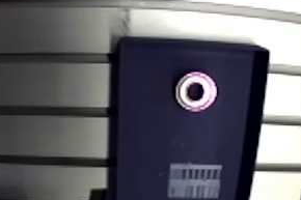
In the real world, the longest dimension of the white printed label located at (196, 180) is about 5.1 cm.
For the bearing located at (196, 90), the width is 3.5 cm.
The distance separating the bearing located at (196, 90) and the dark rectangular tray located at (139, 150) is roughly 7.7 cm.
Measured from the camera, the dark rectangular tray located at (139, 150) is 36.9 cm away.
